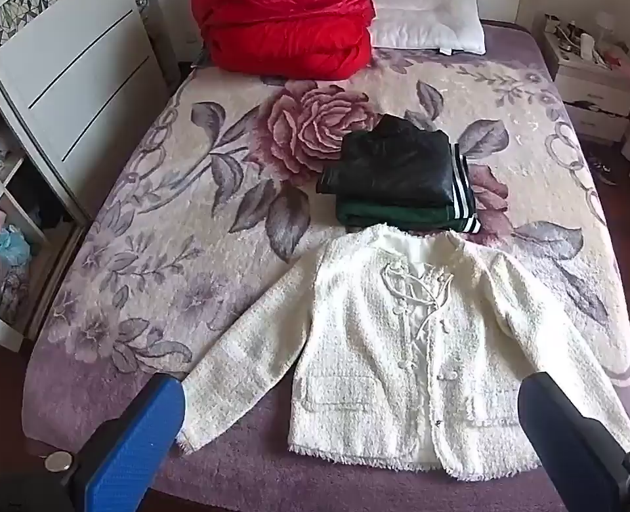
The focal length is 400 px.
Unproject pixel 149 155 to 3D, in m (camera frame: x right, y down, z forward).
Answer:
(-0.698, -0.416, 1.576)

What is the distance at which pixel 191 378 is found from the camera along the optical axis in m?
0.999

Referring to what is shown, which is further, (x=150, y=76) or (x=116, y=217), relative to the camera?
(x=150, y=76)

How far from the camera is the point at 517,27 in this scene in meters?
1.941

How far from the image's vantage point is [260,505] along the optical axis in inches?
31.45

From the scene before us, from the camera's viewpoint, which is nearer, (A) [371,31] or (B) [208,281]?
(B) [208,281]

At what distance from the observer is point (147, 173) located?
151.3 centimetres

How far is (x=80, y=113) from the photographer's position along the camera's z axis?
2.028 metres

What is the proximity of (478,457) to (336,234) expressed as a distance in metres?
0.751

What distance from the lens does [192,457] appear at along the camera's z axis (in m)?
0.854

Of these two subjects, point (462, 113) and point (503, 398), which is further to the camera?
point (462, 113)

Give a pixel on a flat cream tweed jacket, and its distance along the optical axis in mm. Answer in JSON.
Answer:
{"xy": [401, 337], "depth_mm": 1018}

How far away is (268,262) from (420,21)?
1.508 metres

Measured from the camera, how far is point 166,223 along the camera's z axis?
4.432 ft

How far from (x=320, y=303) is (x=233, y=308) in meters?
0.259

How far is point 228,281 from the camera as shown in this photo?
46.93 inches

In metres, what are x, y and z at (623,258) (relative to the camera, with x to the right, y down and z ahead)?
(1.588, 0.011, 1.673)

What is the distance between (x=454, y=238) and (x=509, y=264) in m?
0.182
